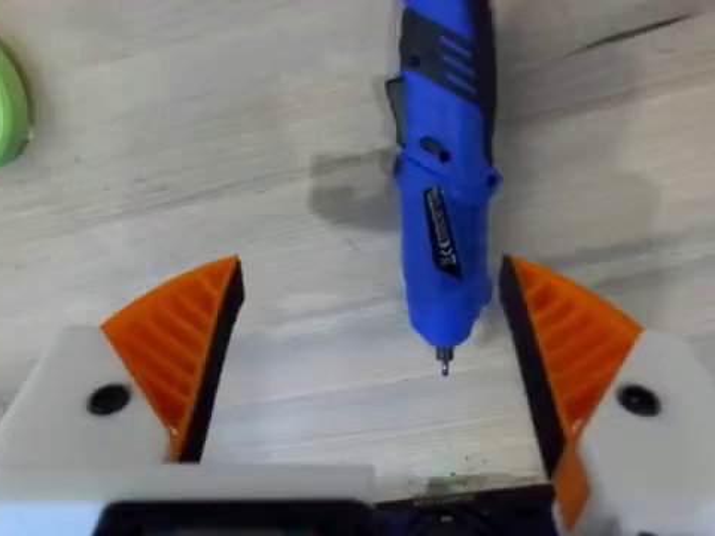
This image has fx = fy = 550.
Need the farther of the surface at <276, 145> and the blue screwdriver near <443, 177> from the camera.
the surface at <276, 145>

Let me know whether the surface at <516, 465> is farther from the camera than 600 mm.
no

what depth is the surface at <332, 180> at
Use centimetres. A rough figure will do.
approx. 32 cm

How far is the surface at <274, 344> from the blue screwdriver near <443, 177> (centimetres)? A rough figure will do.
approx. 17 cm

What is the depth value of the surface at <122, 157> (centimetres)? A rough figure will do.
approx. 34 cm

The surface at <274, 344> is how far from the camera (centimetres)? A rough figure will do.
approx. 37 cm

